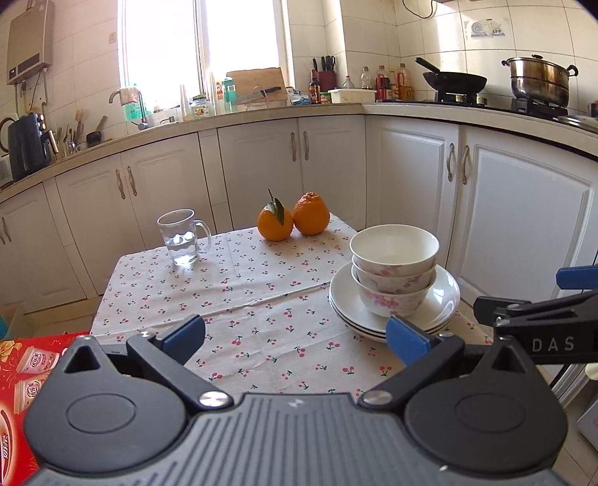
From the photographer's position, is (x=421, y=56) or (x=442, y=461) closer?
(x=442, y=461)

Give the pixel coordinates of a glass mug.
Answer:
(183, 241)

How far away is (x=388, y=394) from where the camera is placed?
0.060 m

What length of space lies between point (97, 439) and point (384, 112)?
1323mm

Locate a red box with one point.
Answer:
(22, 374)

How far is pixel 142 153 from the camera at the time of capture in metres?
1.033

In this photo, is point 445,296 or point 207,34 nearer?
point 445,296

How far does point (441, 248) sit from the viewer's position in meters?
1.051

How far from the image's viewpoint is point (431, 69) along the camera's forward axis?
830 mm

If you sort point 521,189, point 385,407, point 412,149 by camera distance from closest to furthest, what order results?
1. point 385,407
2. point 521,189
3. point 412,149

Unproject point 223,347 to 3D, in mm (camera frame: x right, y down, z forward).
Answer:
(-96, 126, 345)

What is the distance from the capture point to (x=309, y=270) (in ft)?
1.625

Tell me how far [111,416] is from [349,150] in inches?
58.03

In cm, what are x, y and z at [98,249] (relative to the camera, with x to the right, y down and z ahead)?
(-97.8, -1.1, 112.7)

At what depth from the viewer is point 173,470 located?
3.3 cm

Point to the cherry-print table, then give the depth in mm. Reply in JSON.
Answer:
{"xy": [262, 299], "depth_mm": 429}

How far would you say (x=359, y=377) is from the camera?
0.943ft

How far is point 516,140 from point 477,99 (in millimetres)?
263

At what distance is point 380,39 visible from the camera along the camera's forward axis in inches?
52.75

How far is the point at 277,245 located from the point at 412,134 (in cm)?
82.9
